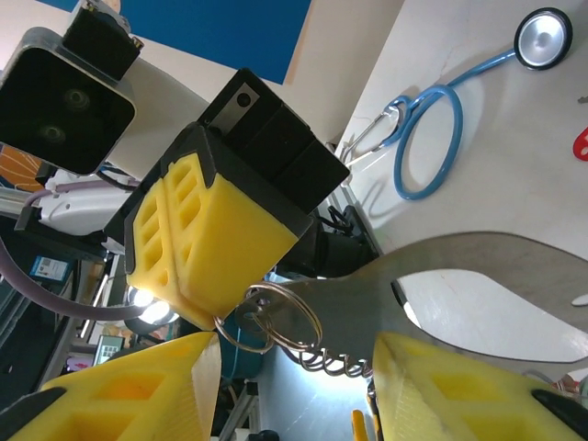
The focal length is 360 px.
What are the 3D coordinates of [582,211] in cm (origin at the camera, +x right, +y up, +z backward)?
(19.7, 0.6, -24.2)

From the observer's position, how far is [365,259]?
475mm

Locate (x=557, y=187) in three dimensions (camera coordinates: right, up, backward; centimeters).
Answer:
(19.4, 2.4, -26.2)

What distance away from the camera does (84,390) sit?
6.4 centimetres

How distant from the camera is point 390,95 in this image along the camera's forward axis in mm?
530

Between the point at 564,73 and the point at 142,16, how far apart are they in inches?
22.06

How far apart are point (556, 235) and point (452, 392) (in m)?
0.24

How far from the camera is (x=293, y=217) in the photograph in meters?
0.13

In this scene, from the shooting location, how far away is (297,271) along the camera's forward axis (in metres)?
0.43

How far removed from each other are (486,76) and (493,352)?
258mm

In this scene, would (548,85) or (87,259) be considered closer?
(548,85)

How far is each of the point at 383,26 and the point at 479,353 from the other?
54.2 cm

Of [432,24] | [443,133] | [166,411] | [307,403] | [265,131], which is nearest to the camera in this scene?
[166,411]

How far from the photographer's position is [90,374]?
2.72 inches

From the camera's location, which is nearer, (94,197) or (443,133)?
(94,197)

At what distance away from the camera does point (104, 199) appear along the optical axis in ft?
1.15

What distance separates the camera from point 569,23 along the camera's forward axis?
26.4 centimetres
